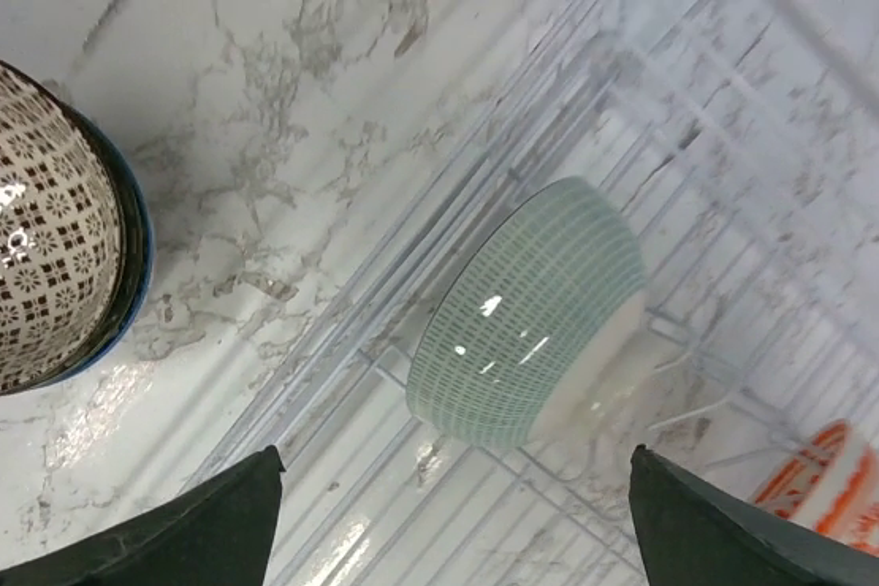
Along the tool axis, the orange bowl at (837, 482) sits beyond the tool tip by 33 millimeters.
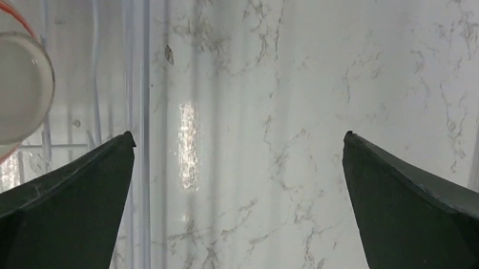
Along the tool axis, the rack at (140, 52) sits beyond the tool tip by 110 millimeters.
